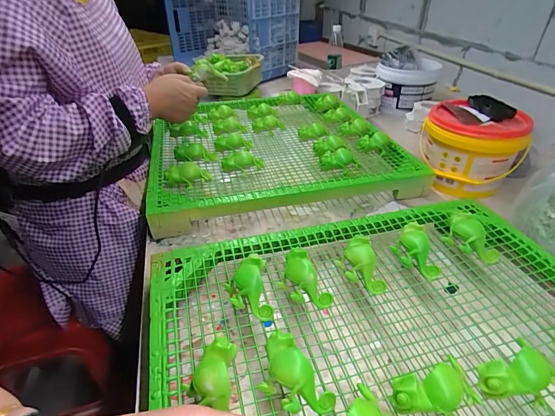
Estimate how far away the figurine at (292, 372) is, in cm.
37.3
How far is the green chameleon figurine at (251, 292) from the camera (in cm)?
46.8
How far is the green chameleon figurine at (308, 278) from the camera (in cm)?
48.4
